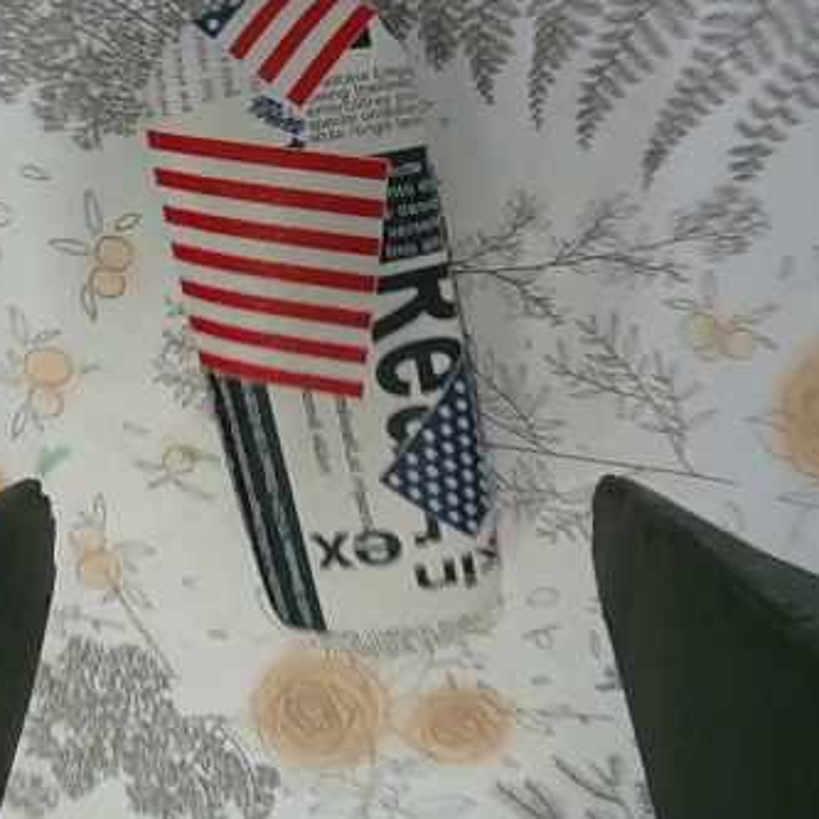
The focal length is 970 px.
1. Which side of the fingers is the cloth at pixel column 758, row 43 on, and how far over in cm? Write numbers in words.
Ten centimetres to the right
2. my fingertips and the flag-printed case at pixel column 288, row 158: how far apart in cm? Write numbers in words.
Eight centimetres
3. How far does the hand have to reach forward to get level with the cloth at pixel column 758, row 43 in cm? Write numbers in words.
Twelve centimetres
